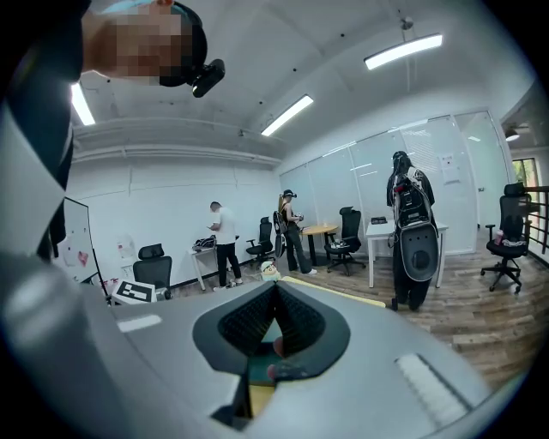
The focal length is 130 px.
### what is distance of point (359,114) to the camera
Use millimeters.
1823 mm

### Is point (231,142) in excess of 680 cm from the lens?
no

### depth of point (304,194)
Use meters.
3.144 m

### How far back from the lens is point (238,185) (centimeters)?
312.3 cm

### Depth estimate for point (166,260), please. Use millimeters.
1126 mm

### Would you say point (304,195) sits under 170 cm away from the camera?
no

